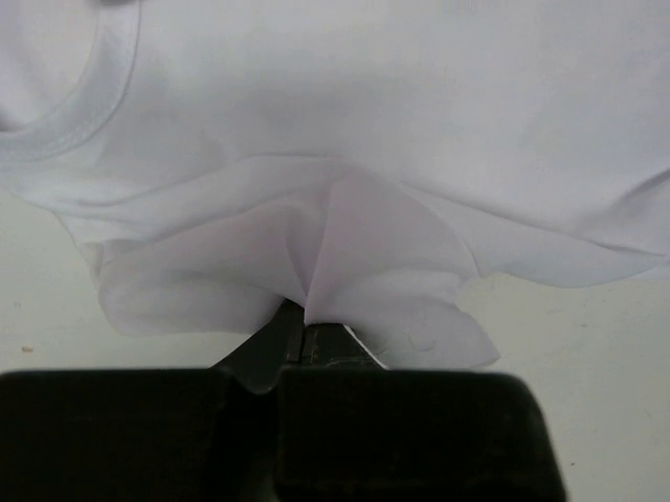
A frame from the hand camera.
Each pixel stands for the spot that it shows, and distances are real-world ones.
Q: How much distance lies between the point at (x=322, y=50) and the point at (x=544, y=249), point to point?
A: The direct distance between the point at (x=322, y=50) and the point at (x=544, y=249) works out to 147 millimetres.
Q: the depth at the point at (x=581, y=341)?
A: Measured from the camera, the point at (x=581, y=341) is 251 millimetres away.
Q: Can you tell how far the point at (x=290, y=61) is from the camera?
A: The point at (x=290, y=61) sits 170 millimetres from the camera.
